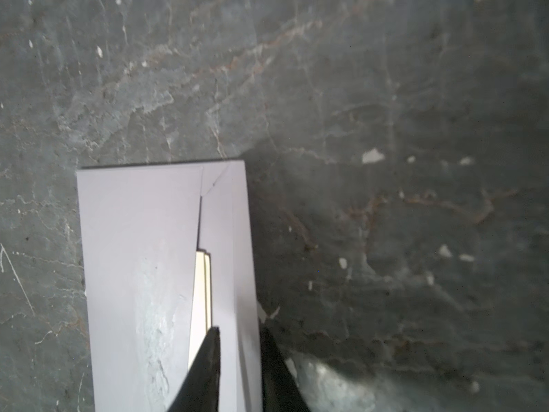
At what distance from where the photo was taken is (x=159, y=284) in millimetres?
118

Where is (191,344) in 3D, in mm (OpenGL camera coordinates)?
(-43, -67, -115)

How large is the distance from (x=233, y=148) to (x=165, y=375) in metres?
0.123

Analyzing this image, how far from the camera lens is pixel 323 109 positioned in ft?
0.301

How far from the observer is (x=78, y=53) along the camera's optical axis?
0.124 meters

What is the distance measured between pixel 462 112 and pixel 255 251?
8.5cm

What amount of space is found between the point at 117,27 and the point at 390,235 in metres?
0.163

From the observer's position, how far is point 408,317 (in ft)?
0.298

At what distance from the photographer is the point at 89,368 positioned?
0.481ft

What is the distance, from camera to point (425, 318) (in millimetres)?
90

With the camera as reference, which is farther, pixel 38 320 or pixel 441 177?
pixel 38 320

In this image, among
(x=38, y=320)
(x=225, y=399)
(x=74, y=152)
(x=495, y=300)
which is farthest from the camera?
(x=38, y=320)

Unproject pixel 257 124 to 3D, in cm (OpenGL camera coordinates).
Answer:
(-0.8, 3.3, -9.9)

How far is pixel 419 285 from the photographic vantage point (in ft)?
0.292

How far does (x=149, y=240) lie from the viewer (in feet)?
0.386

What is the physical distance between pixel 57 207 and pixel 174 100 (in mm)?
120

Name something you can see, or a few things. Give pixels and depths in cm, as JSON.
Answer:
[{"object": "letter", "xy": [202, 292], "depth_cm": 11.1}]

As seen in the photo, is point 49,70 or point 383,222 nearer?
point 383,222
